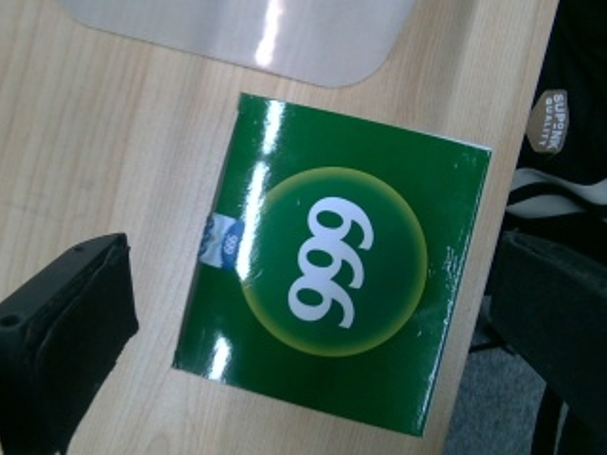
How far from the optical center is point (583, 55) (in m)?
0.277

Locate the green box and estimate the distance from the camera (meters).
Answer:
(334,262), 0.121 meters

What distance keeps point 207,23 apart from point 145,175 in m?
0.083

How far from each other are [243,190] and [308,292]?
1.40 inches

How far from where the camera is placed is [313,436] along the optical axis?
19.6 centimetres

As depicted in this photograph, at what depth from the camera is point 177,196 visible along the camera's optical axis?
0.201 m

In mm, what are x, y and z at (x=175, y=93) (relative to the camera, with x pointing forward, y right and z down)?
(203, -65, -68)

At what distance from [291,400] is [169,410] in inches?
4.21

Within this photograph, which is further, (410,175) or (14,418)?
(410,175)

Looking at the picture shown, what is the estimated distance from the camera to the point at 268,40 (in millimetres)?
203

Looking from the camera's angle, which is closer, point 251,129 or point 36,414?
point 36,414

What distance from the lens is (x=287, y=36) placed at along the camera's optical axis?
20.3 centimetres

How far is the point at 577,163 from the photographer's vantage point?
0.924ft

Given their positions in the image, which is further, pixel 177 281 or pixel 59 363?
pixel 177 281

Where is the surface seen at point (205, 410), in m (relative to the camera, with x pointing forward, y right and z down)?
(0.197, -0.048, 0.089)

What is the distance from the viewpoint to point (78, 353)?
6.8 cm

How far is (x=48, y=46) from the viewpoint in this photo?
20.4 centimetres

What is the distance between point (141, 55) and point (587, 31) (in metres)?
0.271
